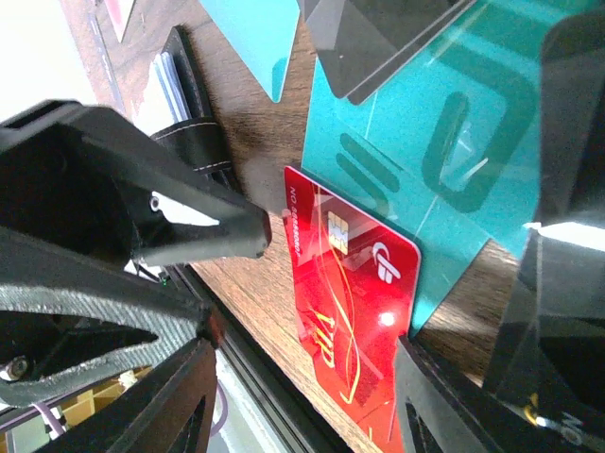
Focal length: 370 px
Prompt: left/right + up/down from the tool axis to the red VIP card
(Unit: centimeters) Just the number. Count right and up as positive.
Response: (+1.3, +1.9)

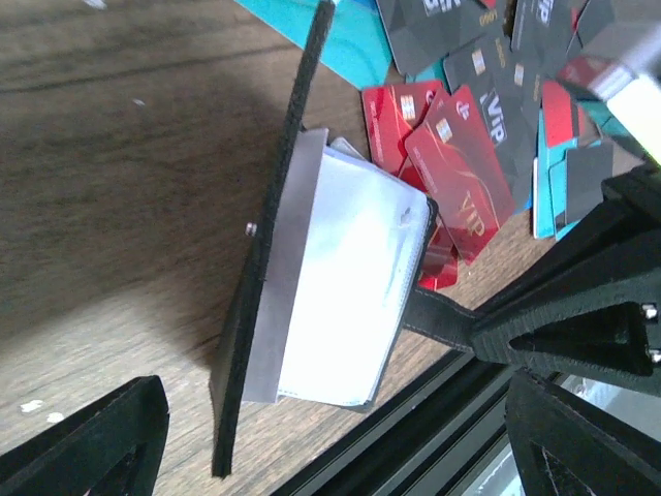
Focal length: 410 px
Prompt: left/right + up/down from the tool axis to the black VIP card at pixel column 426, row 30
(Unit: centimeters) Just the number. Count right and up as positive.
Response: (+4.4, +8.7)

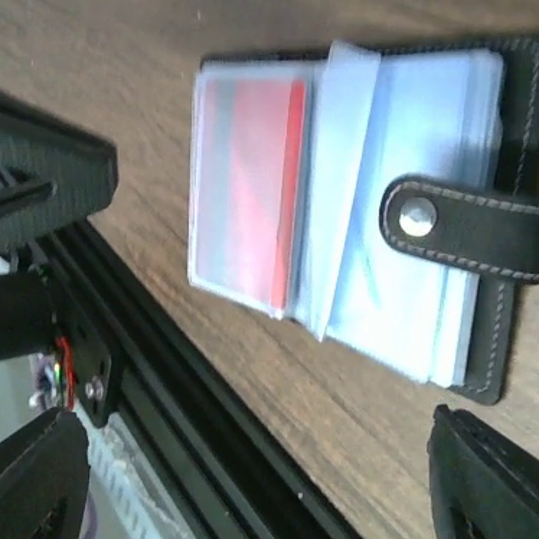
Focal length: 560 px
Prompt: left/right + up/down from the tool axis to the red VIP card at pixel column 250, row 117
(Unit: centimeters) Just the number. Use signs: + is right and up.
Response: (-0.3, +2.2)

